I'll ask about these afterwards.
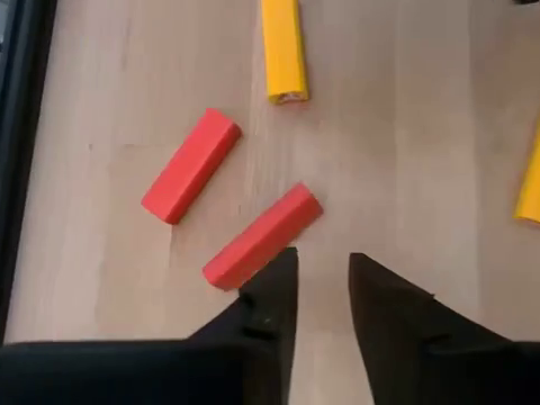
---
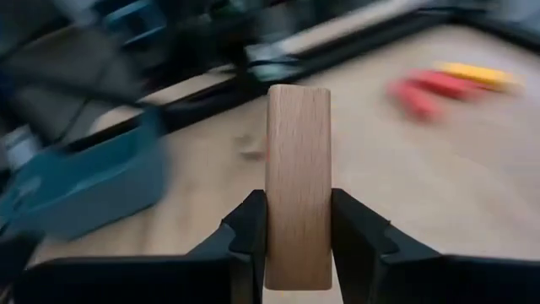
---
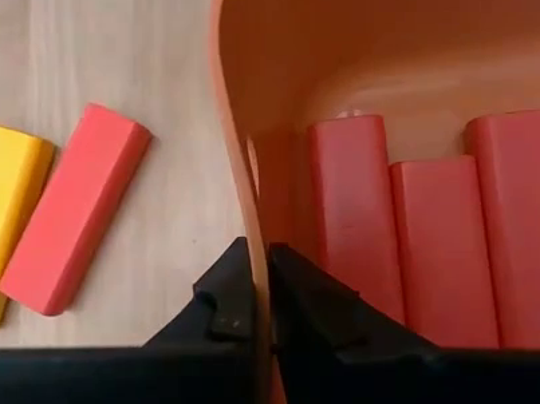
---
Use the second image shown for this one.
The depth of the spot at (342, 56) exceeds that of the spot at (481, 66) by 103 millimetres.
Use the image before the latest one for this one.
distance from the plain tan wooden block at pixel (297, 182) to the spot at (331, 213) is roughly 16 millimetres
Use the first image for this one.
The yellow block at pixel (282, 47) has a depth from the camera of 231 millimetres.
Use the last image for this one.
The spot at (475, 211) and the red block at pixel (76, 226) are 125 millimetres apart.
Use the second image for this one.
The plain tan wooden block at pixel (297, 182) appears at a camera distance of 97 millimetres.
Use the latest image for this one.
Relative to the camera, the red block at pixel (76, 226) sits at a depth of 144 millimetres.
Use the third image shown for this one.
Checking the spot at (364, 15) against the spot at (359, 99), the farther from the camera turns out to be the spot at (359, 99).
